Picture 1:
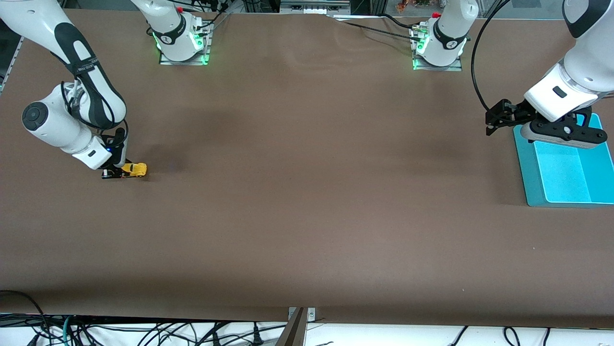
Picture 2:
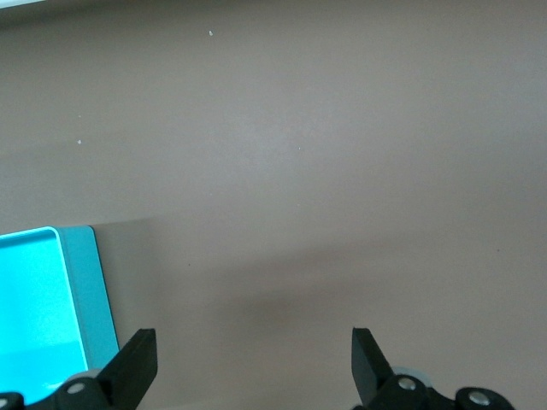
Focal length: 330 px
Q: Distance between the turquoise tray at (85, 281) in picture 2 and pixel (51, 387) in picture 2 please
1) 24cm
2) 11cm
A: 1
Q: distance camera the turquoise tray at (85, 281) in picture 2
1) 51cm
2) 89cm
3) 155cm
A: 1
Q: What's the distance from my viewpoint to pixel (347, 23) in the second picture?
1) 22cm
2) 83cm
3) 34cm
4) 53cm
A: 4
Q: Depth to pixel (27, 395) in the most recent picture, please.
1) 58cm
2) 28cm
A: 1
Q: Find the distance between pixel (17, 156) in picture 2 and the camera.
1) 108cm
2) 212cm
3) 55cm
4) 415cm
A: 3
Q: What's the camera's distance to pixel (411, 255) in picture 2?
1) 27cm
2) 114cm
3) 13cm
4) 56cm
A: 4
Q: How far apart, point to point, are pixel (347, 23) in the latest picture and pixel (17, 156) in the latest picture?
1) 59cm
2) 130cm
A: 1
